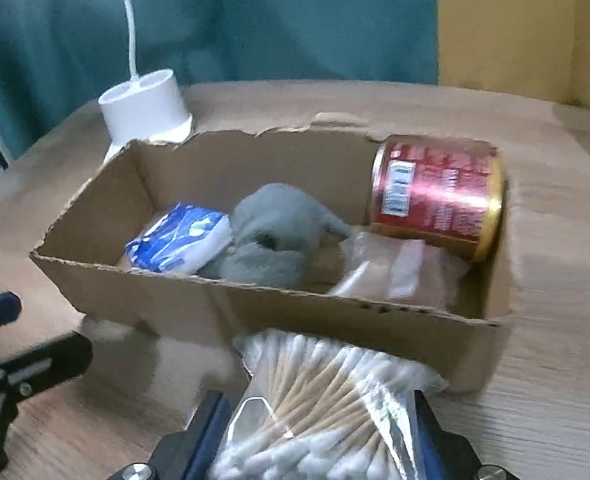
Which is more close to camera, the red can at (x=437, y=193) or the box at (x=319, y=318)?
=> The box.
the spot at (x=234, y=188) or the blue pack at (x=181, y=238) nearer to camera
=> The blue pack at (x=181, y=238).
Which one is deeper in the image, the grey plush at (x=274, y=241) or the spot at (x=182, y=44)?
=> The spot at (x=182, y=44).
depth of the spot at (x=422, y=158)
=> 0.183 meters.
